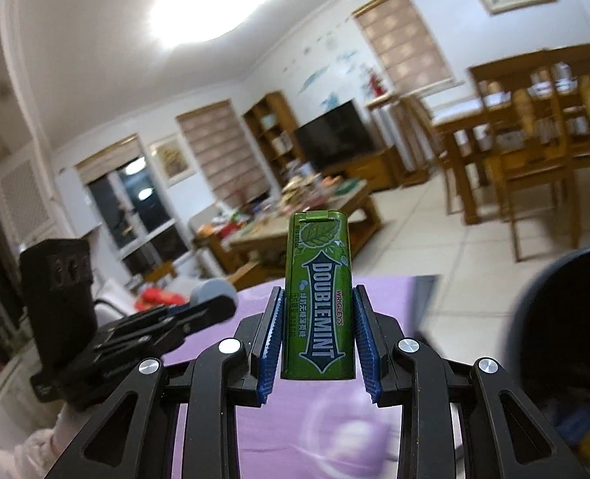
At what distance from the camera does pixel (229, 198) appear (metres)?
4.11 m.
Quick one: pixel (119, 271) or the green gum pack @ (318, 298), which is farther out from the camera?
Pixel (119, 271).
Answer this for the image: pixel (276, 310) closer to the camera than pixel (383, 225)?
Yes.
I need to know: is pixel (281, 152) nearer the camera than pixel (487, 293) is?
No.
